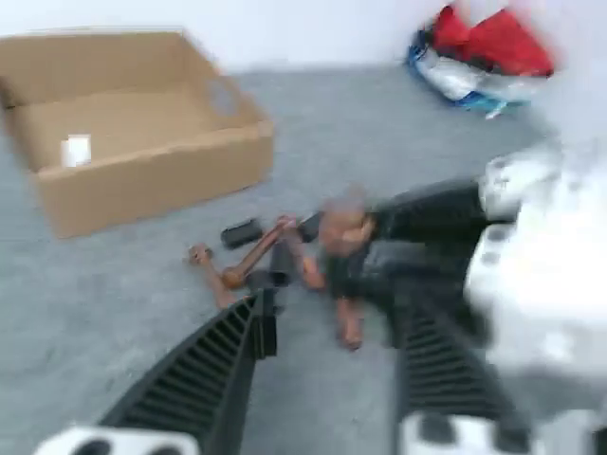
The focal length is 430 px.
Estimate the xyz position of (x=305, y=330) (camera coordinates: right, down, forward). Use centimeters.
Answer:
(0.3, 7.8, 32.2)

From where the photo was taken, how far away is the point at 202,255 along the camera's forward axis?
0.328 metres

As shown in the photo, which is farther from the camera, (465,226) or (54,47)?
(54,47)

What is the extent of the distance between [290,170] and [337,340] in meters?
0.193

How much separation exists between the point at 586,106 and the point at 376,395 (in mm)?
596

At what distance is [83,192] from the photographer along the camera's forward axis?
29.1 cm

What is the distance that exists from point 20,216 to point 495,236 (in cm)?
33.9

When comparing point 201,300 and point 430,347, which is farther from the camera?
point 201,300

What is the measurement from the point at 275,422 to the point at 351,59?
0.564 metres

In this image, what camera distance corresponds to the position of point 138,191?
0.321m

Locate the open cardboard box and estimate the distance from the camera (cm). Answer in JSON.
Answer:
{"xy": [153, 185], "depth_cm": 32.4}

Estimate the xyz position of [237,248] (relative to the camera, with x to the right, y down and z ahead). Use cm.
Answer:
(-5.4, 1.8, 35.7)

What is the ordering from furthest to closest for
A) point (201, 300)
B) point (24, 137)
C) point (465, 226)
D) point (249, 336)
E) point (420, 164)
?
1. point (420, 164)
2. point (24, 137)
3. point (201, 300)
4. point (465, 226)
5. point (249, 336)

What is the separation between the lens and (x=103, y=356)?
0.900ft

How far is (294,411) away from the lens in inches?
11.04

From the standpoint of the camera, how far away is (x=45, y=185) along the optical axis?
10.62 inches

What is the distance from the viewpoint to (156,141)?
42.0 centimetres

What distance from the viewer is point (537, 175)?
0.141 m
